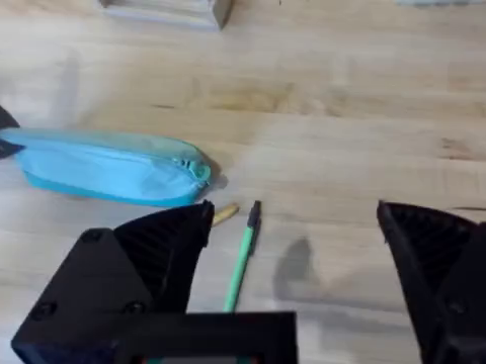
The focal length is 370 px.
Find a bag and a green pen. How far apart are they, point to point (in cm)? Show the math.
Bag: at (105, 166), depth: about 39.1 cm
Green pen: at (241, 257), depth: about 42.2 cm
Difference across the image: about 17.3 cm
Depth difference = 42.2 - 39.1 = 3.1 cm
Straight-line distance = sqrt(difference across the image^2 + depth difference^2) = sqrt(17.3^2 + 3.1^2) = 17.6 cm
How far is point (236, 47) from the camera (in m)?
0.510
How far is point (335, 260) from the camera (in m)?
0.419
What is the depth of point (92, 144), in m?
0.375
